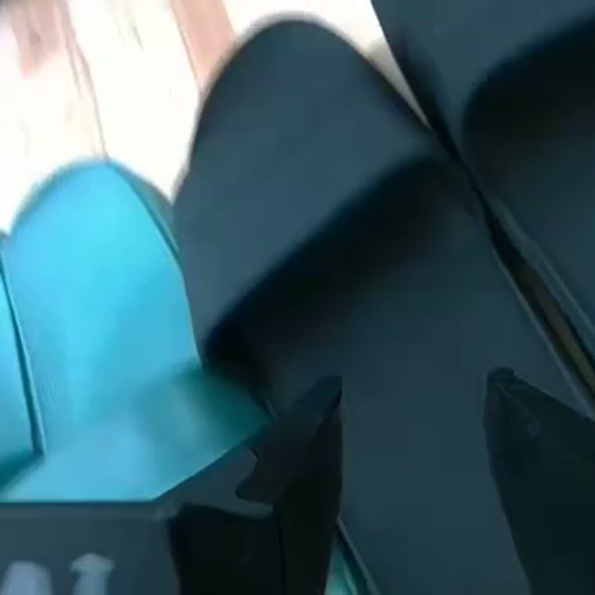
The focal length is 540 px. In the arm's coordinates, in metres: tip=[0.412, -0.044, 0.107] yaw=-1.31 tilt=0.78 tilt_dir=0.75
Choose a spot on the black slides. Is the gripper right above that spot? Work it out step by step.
Black slides: at (372, 248)
Where the gripper would land: (459, 416)
Offset right in the picture ≈ -0.021 m
Offset up in the picture ≈ 0.050 m
Picture right, in the arm's axes = (cos(yaw), sin(yaw)) = (cos(-1.31), sin(-1.31)) = (0.258, -0.966)
Picture up, in the arm's axes = (-sin(yaw), cos(yaw)) = (0.966, 0.258)
Move = offset right × picture right + offset up × picture up = -0.021 × (0.258, -0.966) + 0.050 × (0.966, 0.258) = (0.043, 0.033) m
New position = tip + move = (0.412, -0.044) + (0.043, 0.033) = (0.455, -0.011) m
Distance to move = √(0.043² + 0.033²) = 0.054 m
Lined up (within 0.02 m)? 0.054 ≥ 0.02, so no
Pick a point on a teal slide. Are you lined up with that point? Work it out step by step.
Teal slide: at (42, 331)
Where the gripper would land: (459, 416)
Offset right in the picture ≈ -0.168 m
Offset up in the picture ≈ 0.043 m
Picture right, in the arm's axes = (cos(yaw), sin(yaw)) = (cos(-1.31), sin(-1.31)) = (0.258, -0.966)
Picture up, in the arm's axes = (-sin(yaw), cos(yaw)) = (0.966, 0.258)
Move = offset right × picture right + offset up × picture up = -0.168 × (0.258, -0.966) + 0.043 × (0.966, 0.258) = (-0.002, 0.173) m
New position = tip + move = (0.412, -0.044) + (-0.002, 0.173) = (0.410, 0.129) m
Distance to move = √((-0.002)² + 0.173²) = 0.173 m
Lined up (within 0.02 m)? 0.173 ≥ 0.02, so no
